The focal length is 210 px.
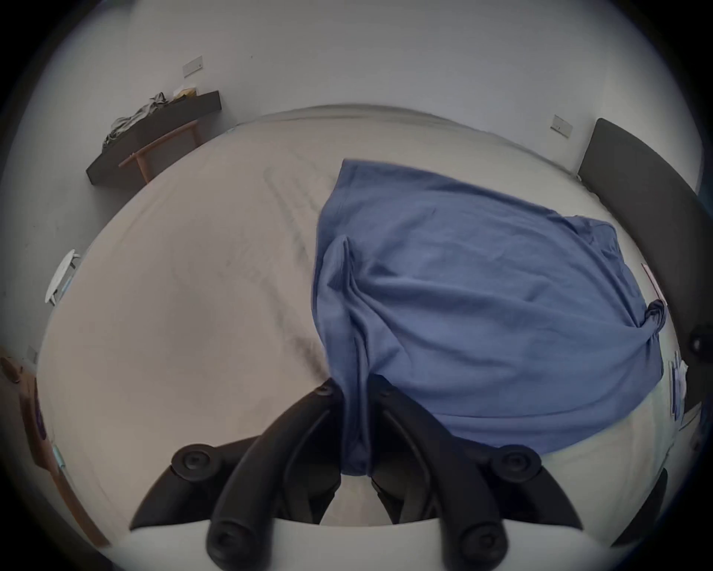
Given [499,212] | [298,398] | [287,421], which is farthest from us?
[499,212]

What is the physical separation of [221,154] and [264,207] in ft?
1.27

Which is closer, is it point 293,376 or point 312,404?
point 312,404

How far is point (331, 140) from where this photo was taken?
41.9cm

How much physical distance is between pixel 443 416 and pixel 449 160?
46.3cm

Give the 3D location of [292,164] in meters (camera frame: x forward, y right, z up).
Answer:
(0.322, -0.113, 0.215)

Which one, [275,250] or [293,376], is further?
[275,250]

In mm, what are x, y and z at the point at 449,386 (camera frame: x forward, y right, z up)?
(122, 62, -67)

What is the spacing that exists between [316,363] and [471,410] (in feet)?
0.36

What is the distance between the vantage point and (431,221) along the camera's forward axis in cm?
22.6

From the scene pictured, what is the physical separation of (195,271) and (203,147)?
0.73 m

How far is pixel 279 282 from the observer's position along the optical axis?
169mm

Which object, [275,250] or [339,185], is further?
[339,185]

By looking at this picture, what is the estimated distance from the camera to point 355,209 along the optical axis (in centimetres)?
23.0

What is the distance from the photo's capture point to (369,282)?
0.534 ft

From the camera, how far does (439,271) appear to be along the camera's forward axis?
0.577 feet

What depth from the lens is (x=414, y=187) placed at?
26.9 cm

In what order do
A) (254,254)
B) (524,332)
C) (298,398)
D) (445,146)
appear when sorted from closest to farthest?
(298,398)
(524,332)
(254,254)
(445,146)

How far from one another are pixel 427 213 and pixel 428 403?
0.20 metres

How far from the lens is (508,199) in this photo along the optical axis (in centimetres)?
28.0

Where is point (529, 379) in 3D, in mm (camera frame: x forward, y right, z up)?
(121, 138, -74)

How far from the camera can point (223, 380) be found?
0.12m

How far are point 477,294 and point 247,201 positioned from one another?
293 mm
